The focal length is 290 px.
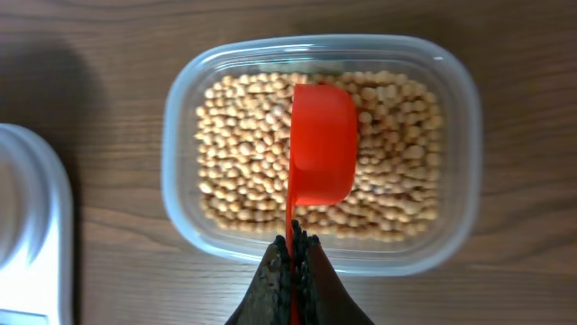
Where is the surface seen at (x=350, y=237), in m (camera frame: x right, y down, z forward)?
(0.035, 0.042, 0.159)

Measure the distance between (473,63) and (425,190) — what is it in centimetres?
10.7

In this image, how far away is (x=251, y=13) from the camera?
23.2 centimetres

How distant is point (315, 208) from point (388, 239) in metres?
0.04

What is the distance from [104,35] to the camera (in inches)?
10.28

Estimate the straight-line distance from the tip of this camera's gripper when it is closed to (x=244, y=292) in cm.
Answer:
15.3

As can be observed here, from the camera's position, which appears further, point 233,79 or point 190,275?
point 190,275

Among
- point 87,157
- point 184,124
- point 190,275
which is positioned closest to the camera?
point 184,124

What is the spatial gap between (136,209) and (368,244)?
0.20 m

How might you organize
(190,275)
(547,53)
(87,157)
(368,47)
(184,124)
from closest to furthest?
1. (368,47)
2. (184,124)
3. (547,53)
4. (190,275)
5. (87,157)

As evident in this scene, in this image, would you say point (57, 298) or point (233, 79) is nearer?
point (233, 79)

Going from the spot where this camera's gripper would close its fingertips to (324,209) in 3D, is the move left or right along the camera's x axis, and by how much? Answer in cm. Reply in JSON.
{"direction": "right", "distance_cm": 2.2}

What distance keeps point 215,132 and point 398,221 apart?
115 millimetres

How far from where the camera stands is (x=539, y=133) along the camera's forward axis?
0.616 ft

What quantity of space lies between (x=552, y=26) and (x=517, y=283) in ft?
0.55

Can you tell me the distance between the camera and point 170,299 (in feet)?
0.79

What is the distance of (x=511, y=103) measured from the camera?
0.629 ft

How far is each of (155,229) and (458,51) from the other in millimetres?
268

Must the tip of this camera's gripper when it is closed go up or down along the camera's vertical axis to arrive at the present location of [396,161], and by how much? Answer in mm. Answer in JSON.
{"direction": "up", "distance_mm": 35}

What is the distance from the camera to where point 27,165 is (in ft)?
0.77

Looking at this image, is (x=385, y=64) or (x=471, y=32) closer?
(x=385, y=64)

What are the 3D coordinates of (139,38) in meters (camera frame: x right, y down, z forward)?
(-0.128, -0.107, 0.253)

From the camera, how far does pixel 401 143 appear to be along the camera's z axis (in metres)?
0.16

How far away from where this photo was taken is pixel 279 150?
0.17m

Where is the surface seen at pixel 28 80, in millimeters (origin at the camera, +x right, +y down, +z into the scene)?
(-247, -77, 278)

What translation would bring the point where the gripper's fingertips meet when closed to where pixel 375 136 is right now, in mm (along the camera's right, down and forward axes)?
(49, -48, 64)

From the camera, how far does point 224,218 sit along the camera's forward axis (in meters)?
0.17
